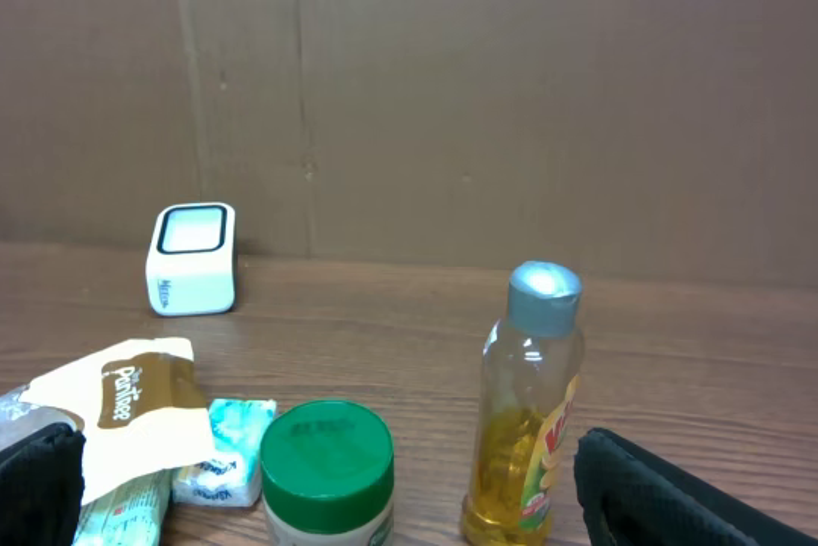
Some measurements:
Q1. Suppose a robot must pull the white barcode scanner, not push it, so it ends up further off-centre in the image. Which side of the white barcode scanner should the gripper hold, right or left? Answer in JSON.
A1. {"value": "left"}

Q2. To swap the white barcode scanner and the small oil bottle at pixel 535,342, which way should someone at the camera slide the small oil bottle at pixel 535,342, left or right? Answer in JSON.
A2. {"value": "left"}

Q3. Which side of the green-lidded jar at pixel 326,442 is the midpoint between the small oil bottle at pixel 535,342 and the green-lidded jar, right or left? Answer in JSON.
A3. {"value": "right"}

